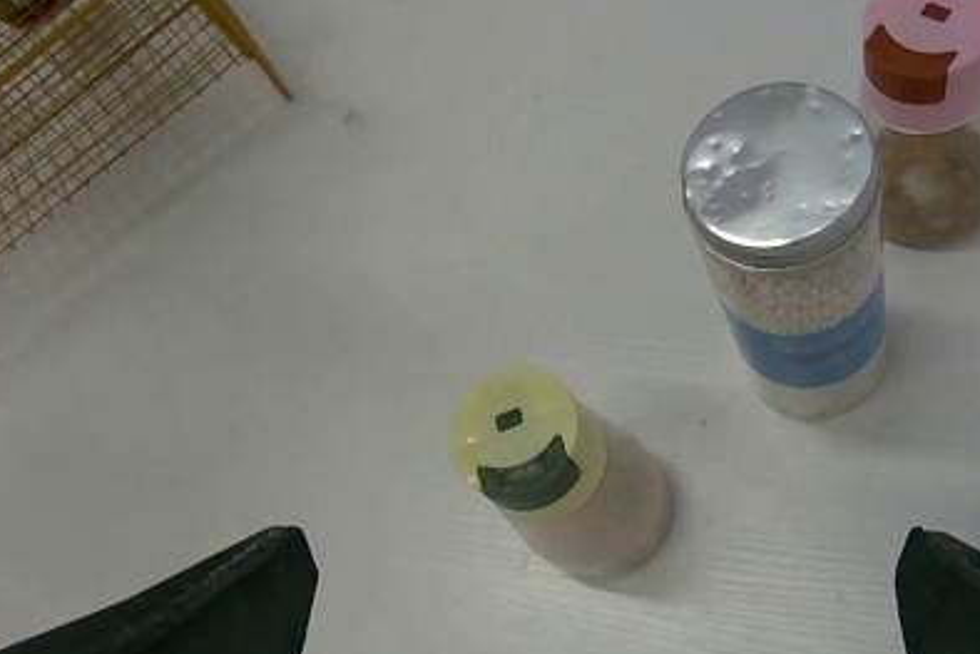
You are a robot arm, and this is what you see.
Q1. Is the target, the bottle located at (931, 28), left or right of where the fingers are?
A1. Right.

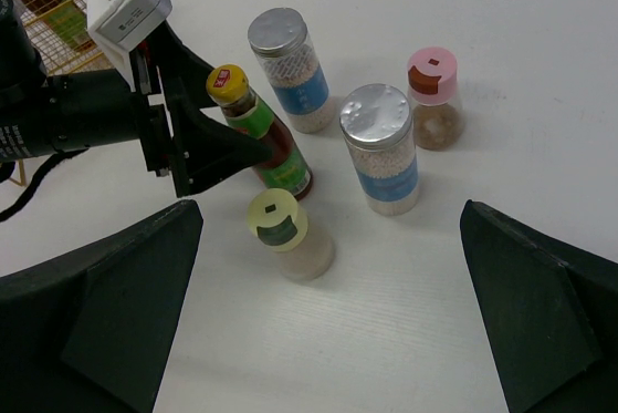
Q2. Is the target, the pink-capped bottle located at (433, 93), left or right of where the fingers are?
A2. Right.

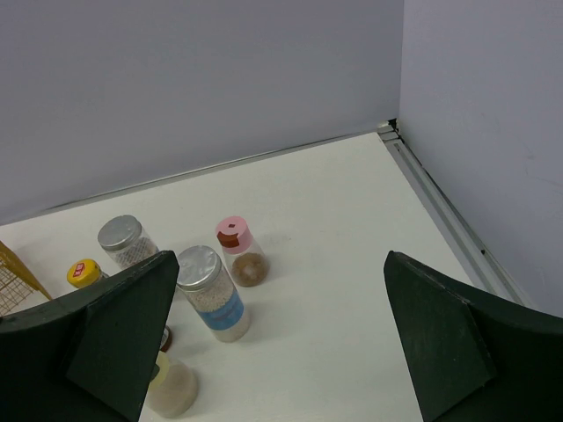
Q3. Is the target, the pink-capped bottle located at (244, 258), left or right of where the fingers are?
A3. Left.

